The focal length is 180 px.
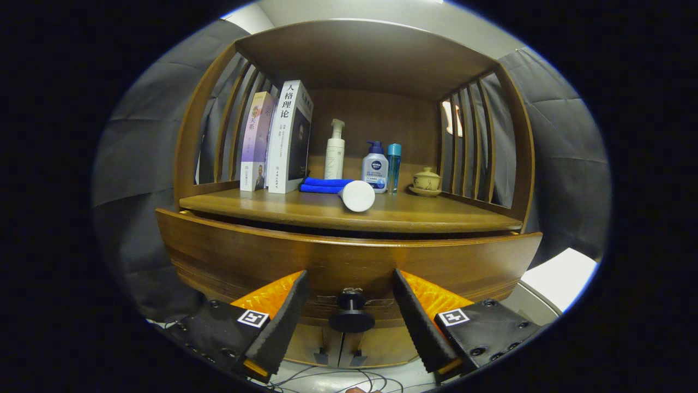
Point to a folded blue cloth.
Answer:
[325, 183]

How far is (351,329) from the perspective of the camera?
105mm

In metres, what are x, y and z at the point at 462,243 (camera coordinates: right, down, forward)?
(0.106, 0.044, 0.146)

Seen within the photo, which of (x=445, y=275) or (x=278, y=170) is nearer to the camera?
(x=445, y=275)

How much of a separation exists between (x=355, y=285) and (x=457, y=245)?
10.5 centimetres

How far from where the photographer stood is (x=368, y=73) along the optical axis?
388mm

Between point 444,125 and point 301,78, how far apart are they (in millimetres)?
483

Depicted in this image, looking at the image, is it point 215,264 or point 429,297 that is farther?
point 215,264

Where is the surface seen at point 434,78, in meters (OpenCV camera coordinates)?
(0.239, -0.417, 0.351)

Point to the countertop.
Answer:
[435,216]

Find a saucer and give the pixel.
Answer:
[425,192]

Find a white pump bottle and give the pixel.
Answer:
(335, 152)

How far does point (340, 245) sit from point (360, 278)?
0.041 metres

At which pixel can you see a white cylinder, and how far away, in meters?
[357, 195], 0.193 meters

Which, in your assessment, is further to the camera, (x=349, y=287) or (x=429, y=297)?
(x=349, y=287)

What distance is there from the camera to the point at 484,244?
0.479 feet

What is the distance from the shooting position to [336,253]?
14.1 centimetres

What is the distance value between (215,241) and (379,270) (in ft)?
0.542

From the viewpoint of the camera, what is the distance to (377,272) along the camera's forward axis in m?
0.145

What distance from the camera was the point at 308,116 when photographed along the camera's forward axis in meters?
0.418

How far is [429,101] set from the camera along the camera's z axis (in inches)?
18.64

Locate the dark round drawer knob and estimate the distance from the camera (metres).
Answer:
(351,315), 0.104 metres

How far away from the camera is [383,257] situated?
5.61 inches
